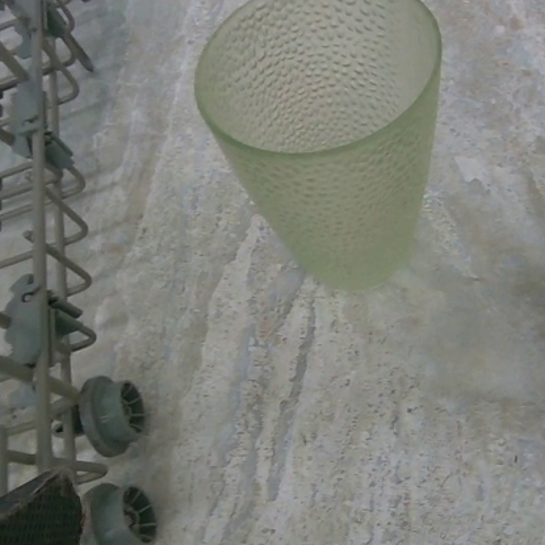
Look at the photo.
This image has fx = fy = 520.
(1) What's the left-right and up-down distance between where the gripper is pointing and the green tumbler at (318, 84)? Round it.
Solution: Move 0.00 meters to the left and 0.06 meters up to align with the green tumbler.
(2) Quick sanity check: is the rack wheel at (110, 407) closer than 0.3 meters to the end effector tips? (Y/N)
Solution: Y
